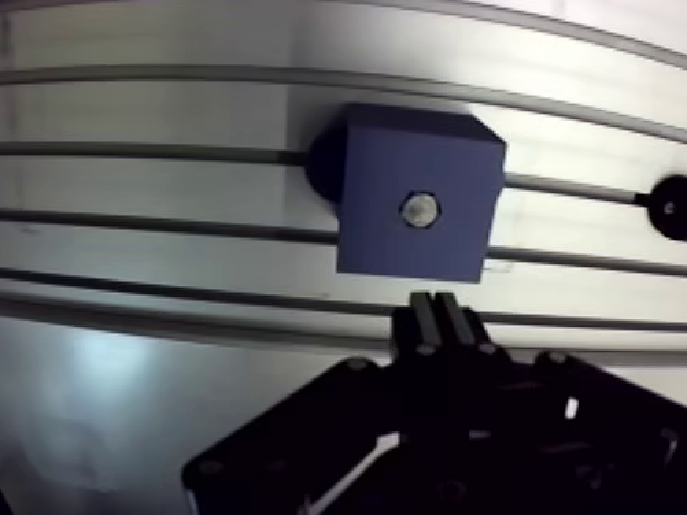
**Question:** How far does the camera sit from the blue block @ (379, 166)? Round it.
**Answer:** Roughly 24 centimeters.

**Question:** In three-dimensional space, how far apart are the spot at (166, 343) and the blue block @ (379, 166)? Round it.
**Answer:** Roughly 21 centimeters.

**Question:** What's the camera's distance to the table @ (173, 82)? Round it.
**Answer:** Roughly 29 centimeters.

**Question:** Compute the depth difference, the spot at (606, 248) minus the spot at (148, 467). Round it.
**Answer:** Roughly -9 centimeters.

